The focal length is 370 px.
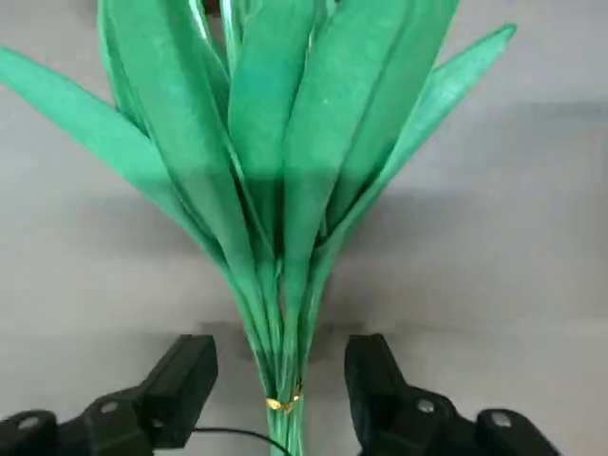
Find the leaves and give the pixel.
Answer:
[324,123]

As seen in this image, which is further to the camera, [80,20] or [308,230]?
[80,20]

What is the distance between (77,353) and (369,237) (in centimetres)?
15.3

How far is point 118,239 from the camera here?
0.17 m

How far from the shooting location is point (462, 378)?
18.1 centimetres

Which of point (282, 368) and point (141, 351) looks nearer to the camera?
point (282, 368)

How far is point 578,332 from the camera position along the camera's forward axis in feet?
0.58

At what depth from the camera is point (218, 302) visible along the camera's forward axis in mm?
175

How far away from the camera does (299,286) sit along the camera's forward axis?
13.2 centimetres

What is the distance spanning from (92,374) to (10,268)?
0.210 feet

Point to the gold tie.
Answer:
[285, 406]

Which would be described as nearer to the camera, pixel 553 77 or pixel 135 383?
pixel 553 77

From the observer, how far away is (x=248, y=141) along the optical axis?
10.8cm

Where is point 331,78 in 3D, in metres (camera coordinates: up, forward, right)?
(0.038, 0.090, 0.006)

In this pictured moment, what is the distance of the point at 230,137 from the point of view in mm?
109

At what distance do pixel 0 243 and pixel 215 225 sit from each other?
0.416 ft

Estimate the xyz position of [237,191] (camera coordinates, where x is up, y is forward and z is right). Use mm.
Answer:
(13, 115, -22)

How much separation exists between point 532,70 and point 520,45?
0.040ft

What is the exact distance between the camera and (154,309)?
0.18 metres
